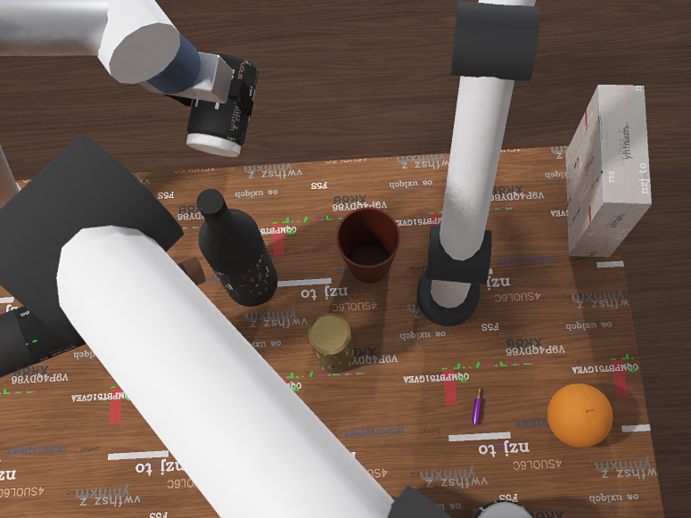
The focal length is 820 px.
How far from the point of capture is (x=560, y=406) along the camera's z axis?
3.455 feet

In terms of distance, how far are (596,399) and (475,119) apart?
0.445 m

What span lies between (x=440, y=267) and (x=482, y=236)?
0.061 m

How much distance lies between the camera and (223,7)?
2.344 meters

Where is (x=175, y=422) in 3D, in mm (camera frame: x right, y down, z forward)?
(-104, 100, 505)

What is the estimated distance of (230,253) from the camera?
3.243ft

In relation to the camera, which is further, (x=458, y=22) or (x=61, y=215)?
(x=458, y=22)

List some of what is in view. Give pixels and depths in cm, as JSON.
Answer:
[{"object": "can", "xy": [332, 342], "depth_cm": 102.2}, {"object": "plug", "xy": [477, 408], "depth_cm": 111.0}, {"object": "box", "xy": [608, 171], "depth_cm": 100.7}, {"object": "cup", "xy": [368, 242], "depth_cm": 119.2}]

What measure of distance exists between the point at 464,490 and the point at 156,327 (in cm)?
67.4

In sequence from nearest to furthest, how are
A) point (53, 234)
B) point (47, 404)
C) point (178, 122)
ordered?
point (53, 234) → point (47, 404) → point (178, 122)

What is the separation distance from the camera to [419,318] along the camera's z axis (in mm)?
1164

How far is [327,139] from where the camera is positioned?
219.6cm

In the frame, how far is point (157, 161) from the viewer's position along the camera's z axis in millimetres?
2198

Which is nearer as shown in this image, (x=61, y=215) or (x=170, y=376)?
(x=170, y=376)

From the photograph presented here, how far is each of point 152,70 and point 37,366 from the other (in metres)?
0.503

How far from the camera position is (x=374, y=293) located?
1179mm

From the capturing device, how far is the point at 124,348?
1.757 feet

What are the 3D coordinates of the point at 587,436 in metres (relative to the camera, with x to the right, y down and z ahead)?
(0.305, 0.224, 1.039)
